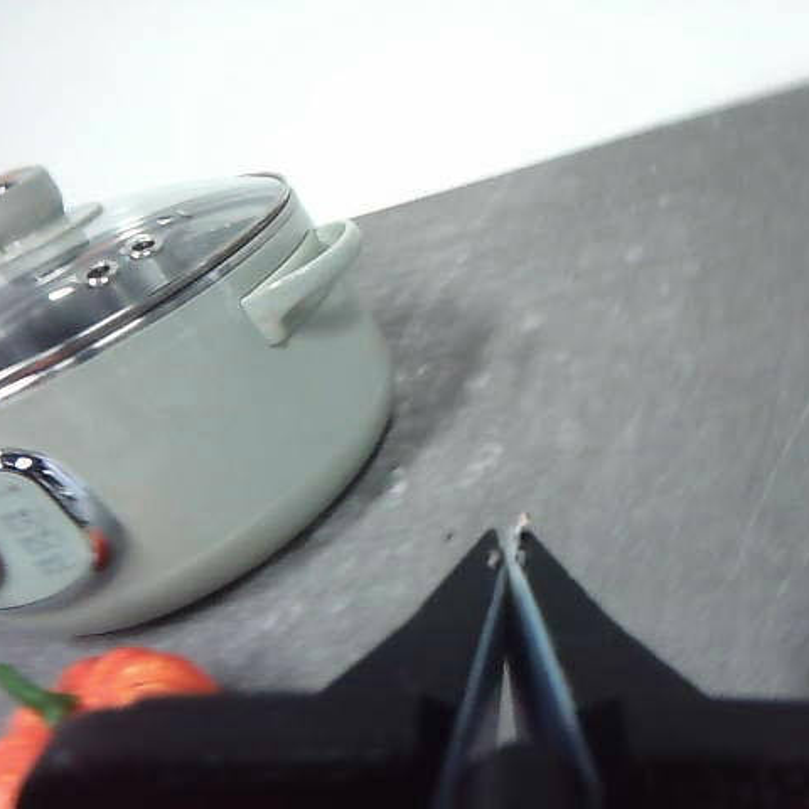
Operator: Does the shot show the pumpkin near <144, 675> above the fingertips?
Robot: No.
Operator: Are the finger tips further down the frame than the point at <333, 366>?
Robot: Yes.
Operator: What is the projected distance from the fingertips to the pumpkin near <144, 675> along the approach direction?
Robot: About 9.4 cm along the axis.
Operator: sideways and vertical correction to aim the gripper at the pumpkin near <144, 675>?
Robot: Needs 12.3 cm left and 10.9 cm down to point at the pumpkin near <144, 675>.
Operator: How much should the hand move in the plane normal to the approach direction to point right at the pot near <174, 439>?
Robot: Aligning the claw with the pot near <174, 439> in the gripper frame takes 13.4 cm left and 5.3 cm down.
